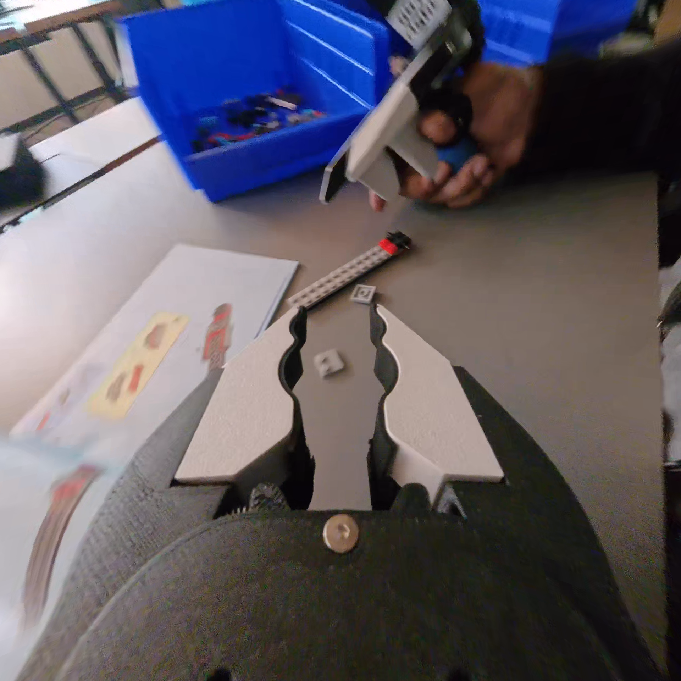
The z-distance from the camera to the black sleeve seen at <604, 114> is 248 millimetres.
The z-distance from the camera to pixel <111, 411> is 186 millimetres.
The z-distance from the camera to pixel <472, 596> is 43 millimetres.
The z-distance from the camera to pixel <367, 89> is 289 millimetres.
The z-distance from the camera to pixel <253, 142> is 269 millimetres.
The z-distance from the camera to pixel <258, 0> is 391 millimetres.
